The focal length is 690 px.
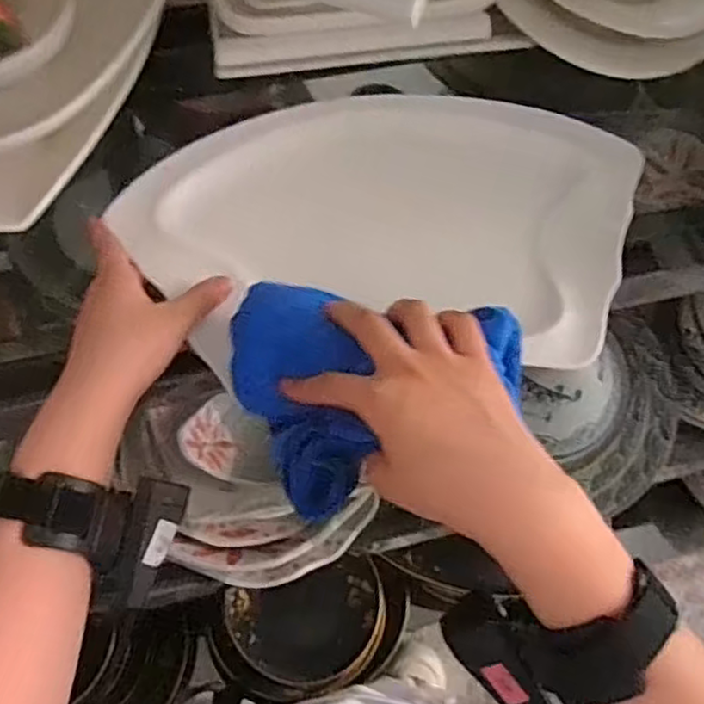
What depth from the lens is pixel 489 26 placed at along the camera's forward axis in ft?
1.71

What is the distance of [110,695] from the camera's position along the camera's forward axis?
3.386 ft

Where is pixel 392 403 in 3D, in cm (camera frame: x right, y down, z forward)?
(1.9, 2.4, 33.0)

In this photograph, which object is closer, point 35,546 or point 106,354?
point 35,546

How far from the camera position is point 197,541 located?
2.129 feet

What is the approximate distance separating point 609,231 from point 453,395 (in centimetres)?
22.1

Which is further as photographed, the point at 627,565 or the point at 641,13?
the point at 641,13

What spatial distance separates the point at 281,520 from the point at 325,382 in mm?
343

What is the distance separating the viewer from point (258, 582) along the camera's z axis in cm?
71.5

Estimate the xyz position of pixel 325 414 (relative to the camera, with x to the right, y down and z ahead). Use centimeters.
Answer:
(-1.4, 3.2, 36.1)

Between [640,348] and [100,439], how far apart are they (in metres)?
0.64

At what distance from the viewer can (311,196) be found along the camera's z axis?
0.49m

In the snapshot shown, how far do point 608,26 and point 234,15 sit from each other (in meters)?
0.28

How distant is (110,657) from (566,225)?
0.90 metres

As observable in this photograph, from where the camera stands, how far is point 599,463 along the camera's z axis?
2.429ft

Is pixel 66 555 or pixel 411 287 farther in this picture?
pixel 411 287

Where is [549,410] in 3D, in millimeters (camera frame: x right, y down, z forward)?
(193, 57, 680)

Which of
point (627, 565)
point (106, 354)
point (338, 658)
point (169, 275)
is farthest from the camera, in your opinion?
point (338, 658)

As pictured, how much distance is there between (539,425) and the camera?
0.69 metres

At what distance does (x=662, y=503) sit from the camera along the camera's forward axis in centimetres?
141.4

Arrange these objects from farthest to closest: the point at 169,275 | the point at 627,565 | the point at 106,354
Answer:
the point at 169,275 > the point at 106,354 > the point at 627,565

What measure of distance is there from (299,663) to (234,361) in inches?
30.35

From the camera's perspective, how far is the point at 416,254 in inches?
19.17
